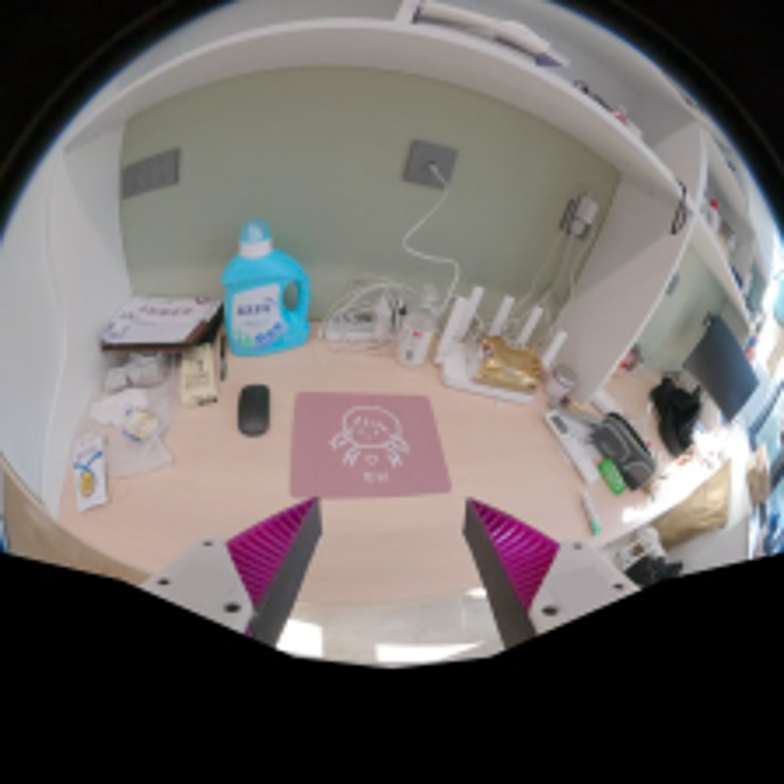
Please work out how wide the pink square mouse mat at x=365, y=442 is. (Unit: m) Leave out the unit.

0.256

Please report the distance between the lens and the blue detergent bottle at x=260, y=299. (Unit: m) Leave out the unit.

0.512

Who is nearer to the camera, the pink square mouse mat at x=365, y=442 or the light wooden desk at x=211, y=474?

light wooden desk

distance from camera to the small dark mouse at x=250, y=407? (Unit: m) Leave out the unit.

0.488

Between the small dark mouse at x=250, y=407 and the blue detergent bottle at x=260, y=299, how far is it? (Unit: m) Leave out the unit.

0.200

